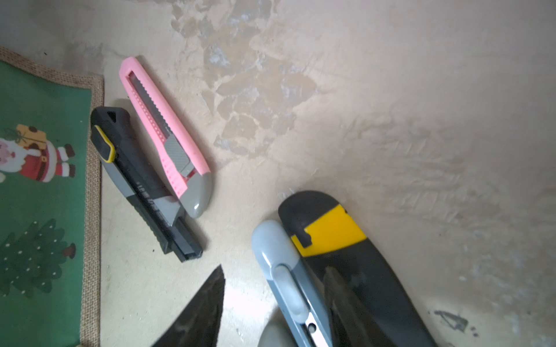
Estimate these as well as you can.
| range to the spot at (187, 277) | 15.9 centimeters. |
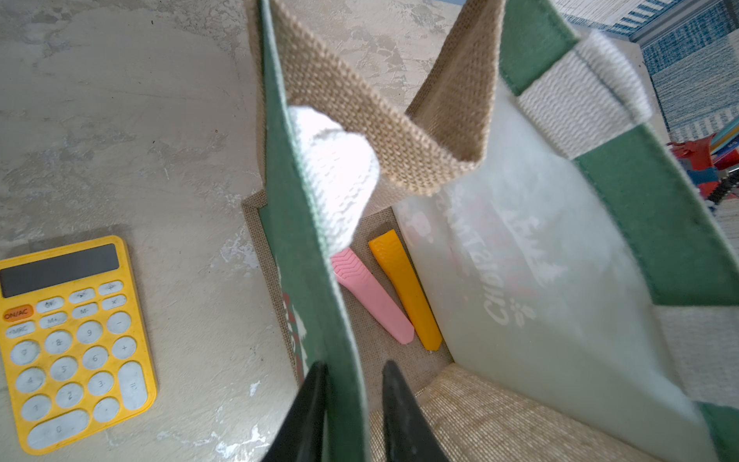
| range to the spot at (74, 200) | 21.8 centimeters. |
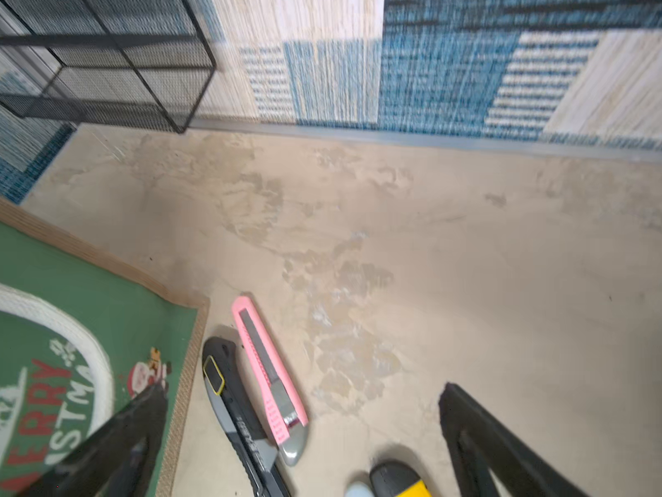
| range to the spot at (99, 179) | 44.4 centimeters. |
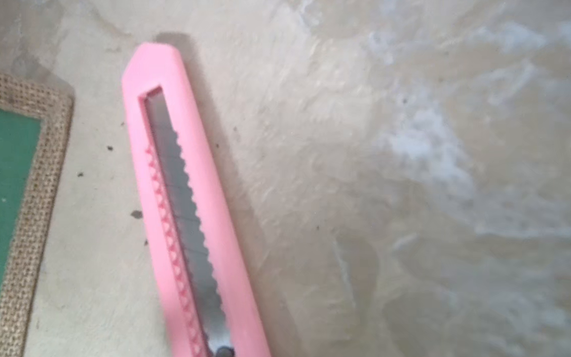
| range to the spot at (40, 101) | 12.1 centimeters. |
